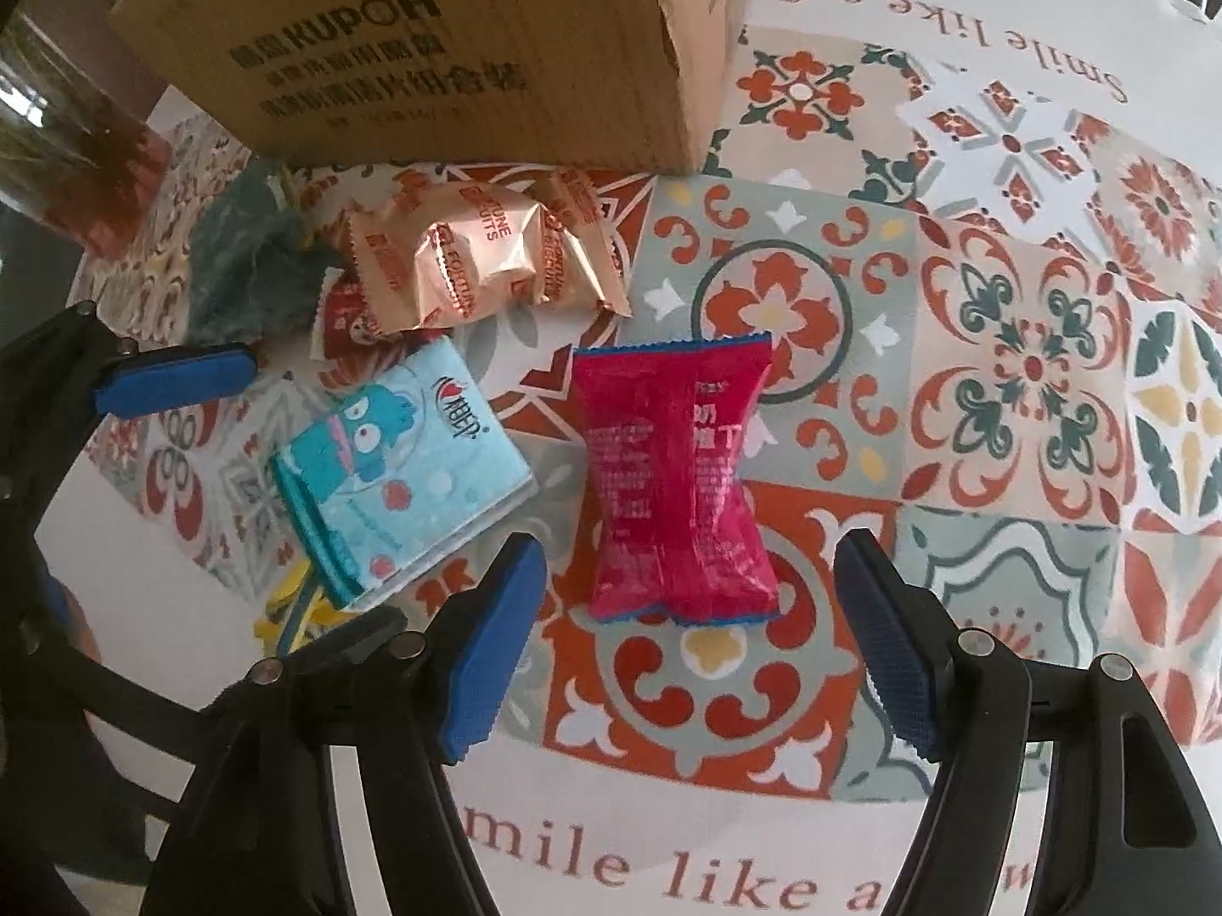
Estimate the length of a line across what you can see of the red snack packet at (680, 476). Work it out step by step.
Real span ≈ 7.6 cm
Endpoints: (671, 343), (690, 621)
Span in the image = √((690 − 671)² + (621 − 343)²) = 279 px
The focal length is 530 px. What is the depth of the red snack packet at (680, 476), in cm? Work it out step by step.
Depth = focal length × real span ÷ span in the image = 530 × 7.6 ÷ 279 = 14.4 cm
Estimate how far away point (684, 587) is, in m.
0.128
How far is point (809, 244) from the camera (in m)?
0.164
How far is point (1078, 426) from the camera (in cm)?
14.5
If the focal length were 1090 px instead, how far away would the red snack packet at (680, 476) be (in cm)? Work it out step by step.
Depth = focal length × real span ÷ span in the image = 1090 × 7.6 ÷ 279 = 29.7 cm
